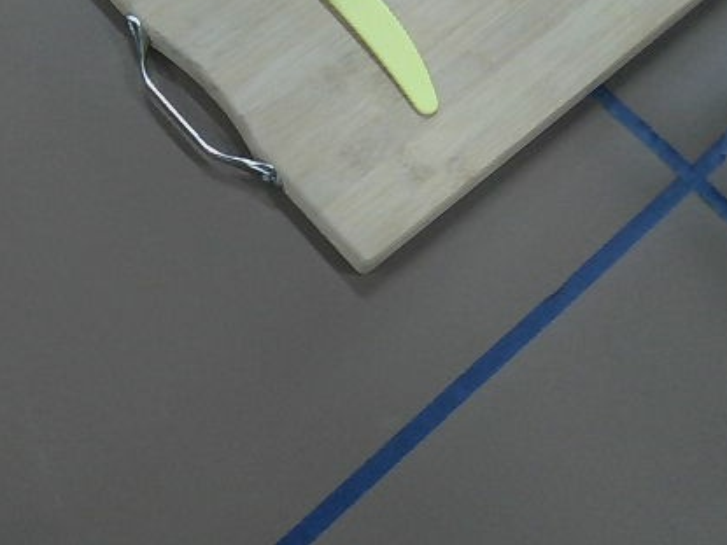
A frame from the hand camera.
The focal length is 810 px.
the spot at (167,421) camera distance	355 mm
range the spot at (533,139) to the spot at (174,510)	249 mm
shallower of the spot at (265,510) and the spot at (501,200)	The spot at (265,510)
